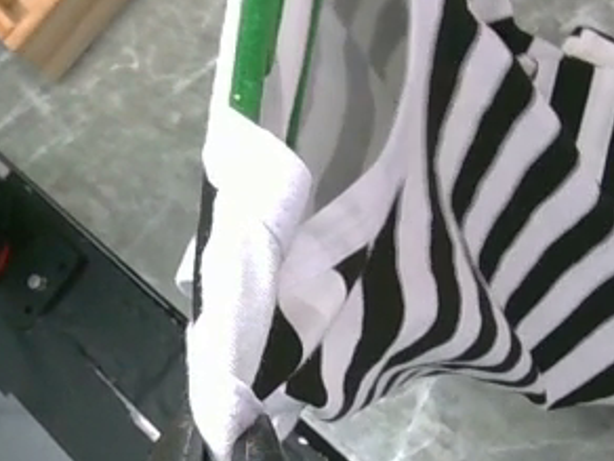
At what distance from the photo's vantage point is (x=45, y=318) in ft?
1.910

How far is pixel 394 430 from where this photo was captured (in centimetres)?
47.1

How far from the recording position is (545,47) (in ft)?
1.663

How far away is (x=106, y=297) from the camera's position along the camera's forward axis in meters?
0.571

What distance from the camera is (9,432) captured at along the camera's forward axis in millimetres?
562

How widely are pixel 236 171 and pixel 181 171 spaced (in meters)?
0.456

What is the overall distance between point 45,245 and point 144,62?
0.514ft

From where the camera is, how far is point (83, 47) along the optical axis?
2.148 ft

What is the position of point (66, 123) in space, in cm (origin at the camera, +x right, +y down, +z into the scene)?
(-18.7, -8.3, 64.3)

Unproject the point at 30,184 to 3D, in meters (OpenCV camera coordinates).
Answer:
(-0.215, -0.036, 0.636)

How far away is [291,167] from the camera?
14.0cm

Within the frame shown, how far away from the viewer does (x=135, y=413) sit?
53.1 cm

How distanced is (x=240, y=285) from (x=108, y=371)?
0.445 m

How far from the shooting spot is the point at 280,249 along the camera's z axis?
136 mm

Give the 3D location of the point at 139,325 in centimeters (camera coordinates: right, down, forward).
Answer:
(-11.4, 6.4, 55.3)

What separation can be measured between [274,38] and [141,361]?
425 millimetres
